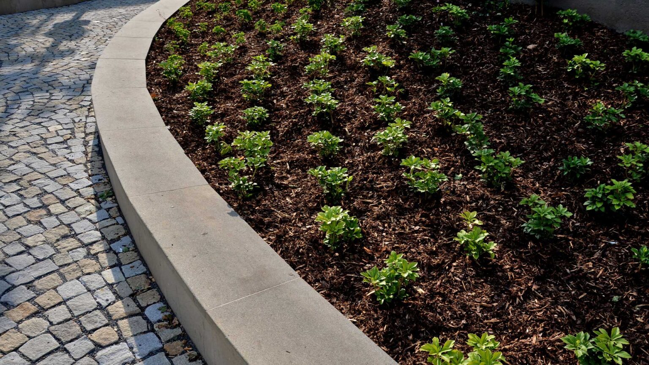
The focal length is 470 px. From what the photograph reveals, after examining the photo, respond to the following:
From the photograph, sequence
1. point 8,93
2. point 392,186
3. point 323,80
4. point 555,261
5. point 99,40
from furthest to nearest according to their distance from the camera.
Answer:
point 99,40
point 8,93
point 323,80
point 392,186
point 555,261

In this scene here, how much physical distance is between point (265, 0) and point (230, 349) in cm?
730

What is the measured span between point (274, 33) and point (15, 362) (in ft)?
17.3

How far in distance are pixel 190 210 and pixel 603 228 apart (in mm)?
3082

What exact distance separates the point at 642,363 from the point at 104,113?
510 cm

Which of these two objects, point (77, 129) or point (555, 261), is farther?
point (77, 129)

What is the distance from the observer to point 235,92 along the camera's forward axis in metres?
5.53

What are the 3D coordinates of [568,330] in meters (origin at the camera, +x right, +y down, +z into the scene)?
(1.47, 0.90, 2.83)

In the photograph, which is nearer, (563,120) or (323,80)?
(563,120)

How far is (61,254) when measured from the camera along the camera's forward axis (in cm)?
381

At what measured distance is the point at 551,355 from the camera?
8.90 ft

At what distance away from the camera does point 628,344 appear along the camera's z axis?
8.61 feet

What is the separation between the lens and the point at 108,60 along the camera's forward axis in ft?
21.4

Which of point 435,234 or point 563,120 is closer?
point 435,234

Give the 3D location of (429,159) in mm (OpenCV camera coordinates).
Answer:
(937, -208, 4164)

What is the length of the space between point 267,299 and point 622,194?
2621 millimetres

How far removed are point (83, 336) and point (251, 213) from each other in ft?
4.81

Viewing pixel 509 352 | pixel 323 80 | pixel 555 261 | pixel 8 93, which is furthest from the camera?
pixel 8 93

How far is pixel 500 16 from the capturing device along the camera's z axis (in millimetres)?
6094

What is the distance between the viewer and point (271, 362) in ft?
8.11

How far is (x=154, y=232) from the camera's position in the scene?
338 cm

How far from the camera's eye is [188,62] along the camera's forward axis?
6.59 metres

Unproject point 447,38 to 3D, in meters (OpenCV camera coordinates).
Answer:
(1.47, -1.72, 5.60)
